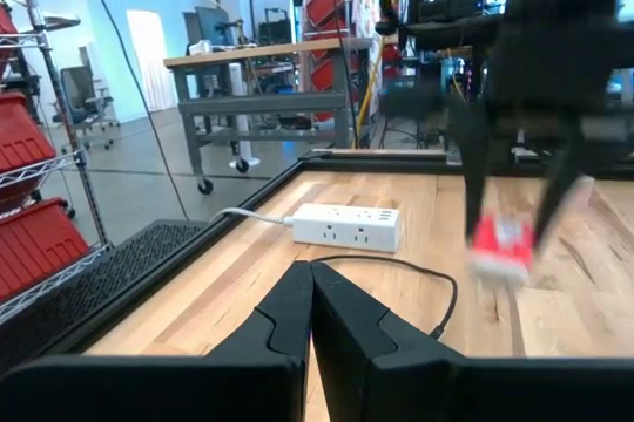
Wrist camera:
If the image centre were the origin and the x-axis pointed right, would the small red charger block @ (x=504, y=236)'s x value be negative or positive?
positive
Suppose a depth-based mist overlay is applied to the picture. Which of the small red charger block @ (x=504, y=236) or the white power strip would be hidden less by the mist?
the small red charger block
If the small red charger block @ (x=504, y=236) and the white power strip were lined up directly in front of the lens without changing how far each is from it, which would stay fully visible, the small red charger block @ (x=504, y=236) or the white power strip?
the small red charger block
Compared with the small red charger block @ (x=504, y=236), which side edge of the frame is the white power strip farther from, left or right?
right
